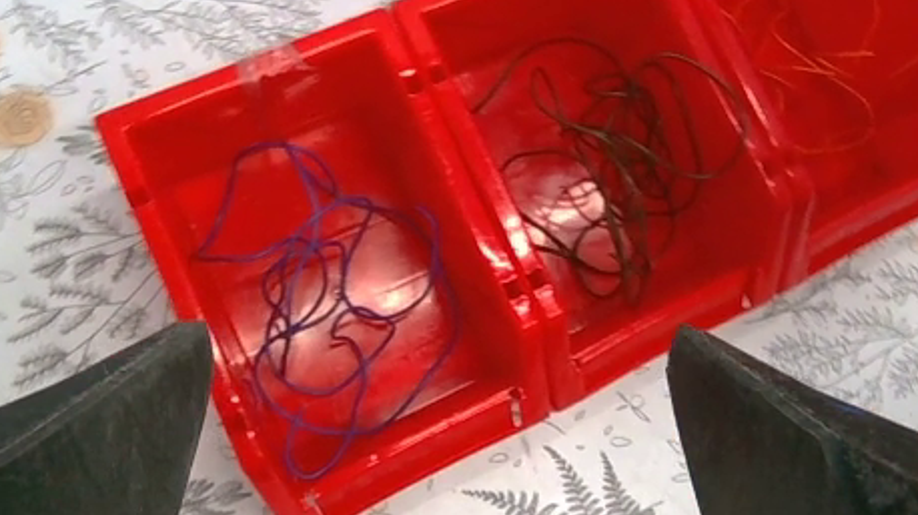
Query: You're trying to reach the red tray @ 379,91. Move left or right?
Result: left
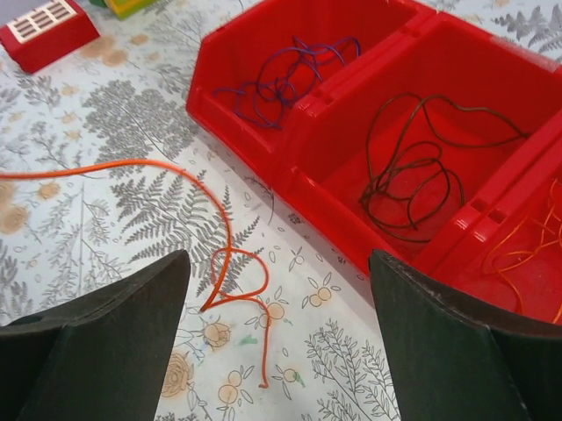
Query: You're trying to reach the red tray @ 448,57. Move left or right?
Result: right
